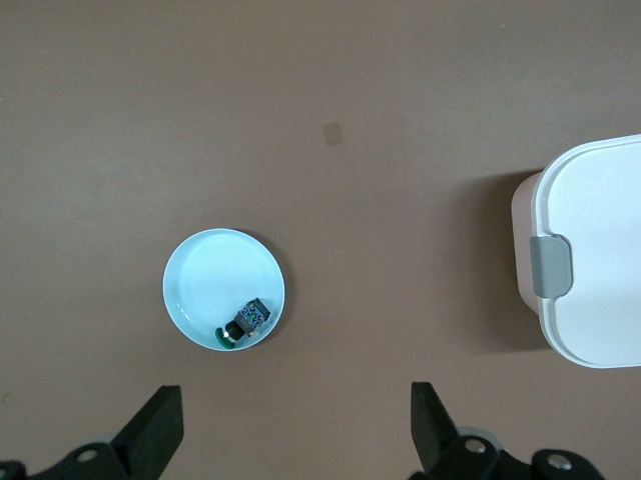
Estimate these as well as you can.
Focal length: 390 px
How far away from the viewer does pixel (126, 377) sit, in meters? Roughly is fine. 0.63
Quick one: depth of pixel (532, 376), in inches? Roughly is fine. 22
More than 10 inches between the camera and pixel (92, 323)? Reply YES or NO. YES.
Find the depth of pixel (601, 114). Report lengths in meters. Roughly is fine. 0.52
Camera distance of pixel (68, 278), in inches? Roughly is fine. 24
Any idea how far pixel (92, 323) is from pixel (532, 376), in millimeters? 684
